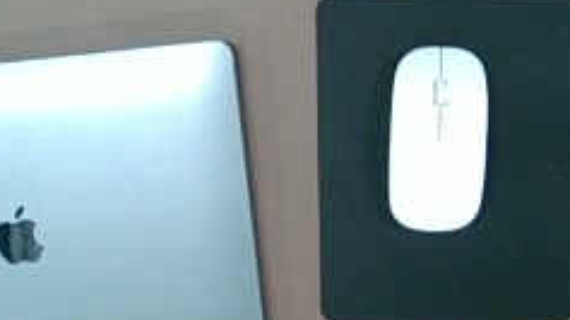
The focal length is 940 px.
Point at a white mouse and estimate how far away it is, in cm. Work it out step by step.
Location: (438, 147)
Edge pixels: (433, 232), (443, 47)
Apparent span = sqrt((443 - 433)^2 + (232 - 47)^2) = 185 px
Physical span: about 11.2 cm
Distance = focal length * physical span / apparent span = 940 * 11.2 / 185 = 56.9 cm
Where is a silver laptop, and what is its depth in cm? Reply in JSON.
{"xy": [10, 224], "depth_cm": 59.4}
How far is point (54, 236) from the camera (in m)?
0.594
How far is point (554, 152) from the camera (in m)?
0.580
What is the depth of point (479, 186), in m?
0.570
